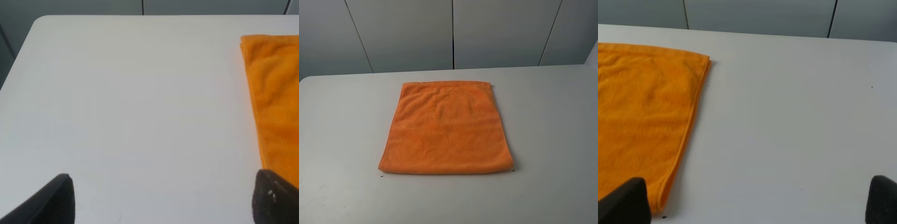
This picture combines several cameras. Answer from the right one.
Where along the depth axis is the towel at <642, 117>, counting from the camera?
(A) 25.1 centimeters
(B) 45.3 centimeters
(B) 45.3 centimeters
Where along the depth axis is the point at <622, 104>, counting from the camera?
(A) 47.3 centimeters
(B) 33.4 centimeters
(A) 47.3 centimeters
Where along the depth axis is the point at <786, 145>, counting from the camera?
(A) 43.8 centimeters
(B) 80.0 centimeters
(A) 43.8 centimeters
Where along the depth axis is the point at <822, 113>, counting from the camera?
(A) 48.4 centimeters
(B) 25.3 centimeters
(A) 48.4 centimeters
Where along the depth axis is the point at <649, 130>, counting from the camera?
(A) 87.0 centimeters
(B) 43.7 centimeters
(B) 43.7 centimeters
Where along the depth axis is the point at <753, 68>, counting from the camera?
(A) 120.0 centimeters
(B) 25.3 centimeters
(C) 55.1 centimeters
(C) 55.1 centimeters
